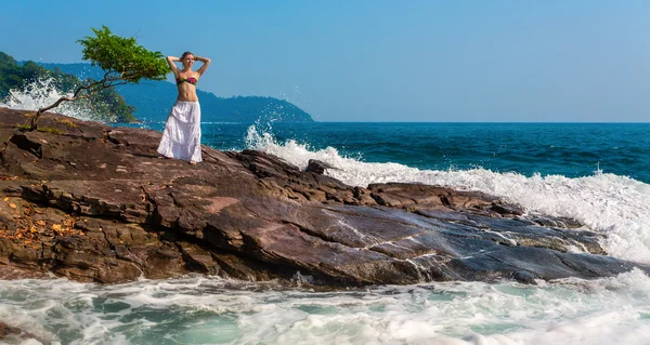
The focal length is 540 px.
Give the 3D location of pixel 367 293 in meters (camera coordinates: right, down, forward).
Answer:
(0.60, 1.69, 7.46)

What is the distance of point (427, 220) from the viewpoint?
10.4 m

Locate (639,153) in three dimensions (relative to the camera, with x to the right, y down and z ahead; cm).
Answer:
(1930, -120, 3288)

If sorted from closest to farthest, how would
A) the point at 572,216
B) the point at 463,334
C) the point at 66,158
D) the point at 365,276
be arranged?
the point at 463,334 < the point at 365,276 < the point at 66,158 < the point at 572,216

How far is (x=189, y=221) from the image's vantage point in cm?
813

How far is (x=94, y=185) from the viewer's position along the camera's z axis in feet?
27.9

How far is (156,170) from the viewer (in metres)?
9.68

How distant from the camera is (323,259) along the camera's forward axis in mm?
7969

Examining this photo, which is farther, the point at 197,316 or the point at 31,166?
the point at 31,166

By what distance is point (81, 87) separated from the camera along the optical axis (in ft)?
39.2

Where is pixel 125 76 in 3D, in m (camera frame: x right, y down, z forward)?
(-4.45, -2.15, 11.93)

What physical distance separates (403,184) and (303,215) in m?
4.42

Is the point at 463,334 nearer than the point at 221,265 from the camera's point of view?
Yes

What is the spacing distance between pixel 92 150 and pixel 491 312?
762 centimetres

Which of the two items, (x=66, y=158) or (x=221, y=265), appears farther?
(x=66, y=158)

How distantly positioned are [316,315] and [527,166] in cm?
2238

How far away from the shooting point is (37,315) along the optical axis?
19.6 ft

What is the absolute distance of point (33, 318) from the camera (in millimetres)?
5867

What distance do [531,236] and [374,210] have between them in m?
3.10

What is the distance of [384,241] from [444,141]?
3544cm

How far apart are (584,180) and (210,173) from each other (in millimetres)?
12240

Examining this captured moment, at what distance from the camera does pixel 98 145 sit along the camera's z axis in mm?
10445

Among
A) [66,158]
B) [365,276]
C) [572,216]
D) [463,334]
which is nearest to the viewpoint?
[463,334]
